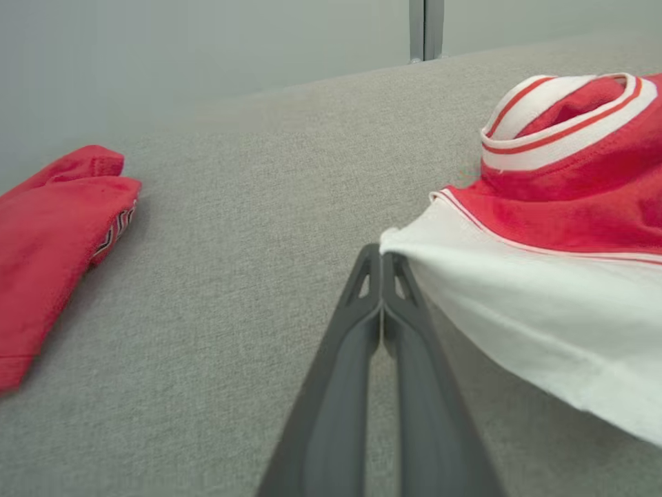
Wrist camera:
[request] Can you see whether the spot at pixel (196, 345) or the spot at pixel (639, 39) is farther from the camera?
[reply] the spot at pixel (639, 39)
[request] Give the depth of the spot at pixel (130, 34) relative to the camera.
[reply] 61.7 cm
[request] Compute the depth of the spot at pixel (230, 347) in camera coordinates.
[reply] 17.3 cm
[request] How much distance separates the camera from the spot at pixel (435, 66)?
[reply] 36.1 cm
